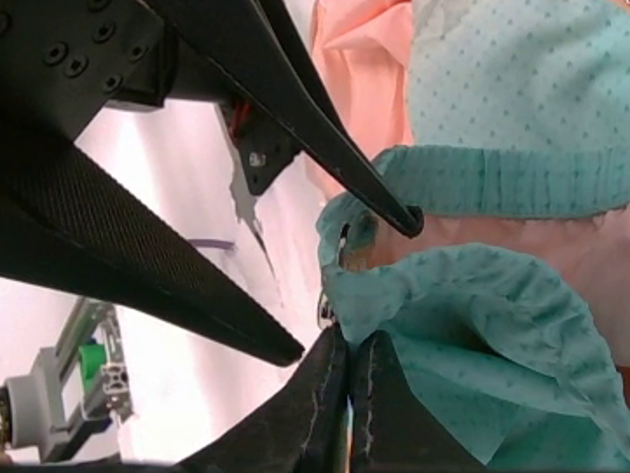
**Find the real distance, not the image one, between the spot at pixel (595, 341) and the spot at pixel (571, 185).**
About 1.8 inches apart.

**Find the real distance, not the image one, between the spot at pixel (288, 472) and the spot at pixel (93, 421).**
About 37.6 inches apart.

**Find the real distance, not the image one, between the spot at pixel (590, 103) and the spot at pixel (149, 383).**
About 26.3 inches apart.

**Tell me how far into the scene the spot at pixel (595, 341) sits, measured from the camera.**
Around 5.9 inches.

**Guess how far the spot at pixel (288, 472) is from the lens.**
The spot at pixel (288, 472) sits about 2.8 inches away.

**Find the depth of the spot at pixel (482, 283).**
5.7 inches from the camera.

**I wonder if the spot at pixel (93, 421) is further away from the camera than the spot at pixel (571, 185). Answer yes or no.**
yes

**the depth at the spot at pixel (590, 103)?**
The spot at pixel (590, 103) sits about 9.5 inches away.

